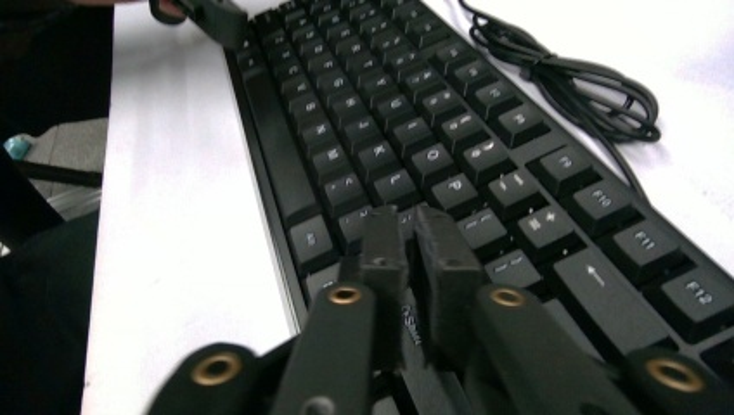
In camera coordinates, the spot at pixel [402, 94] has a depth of 0.19m.
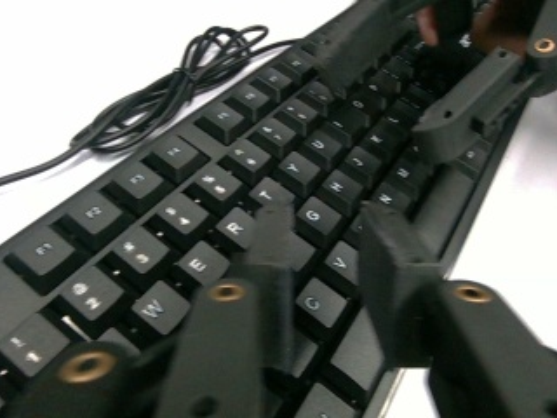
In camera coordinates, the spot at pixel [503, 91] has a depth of 0.12m.
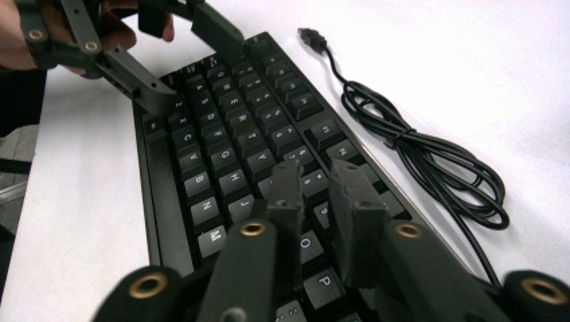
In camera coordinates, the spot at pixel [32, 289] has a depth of 0.17m.
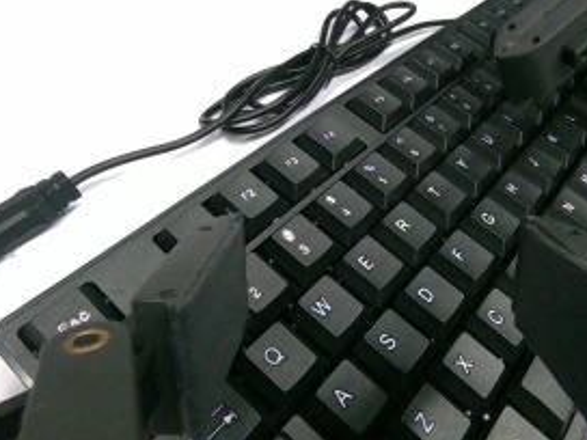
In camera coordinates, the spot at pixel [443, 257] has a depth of 0.14m.
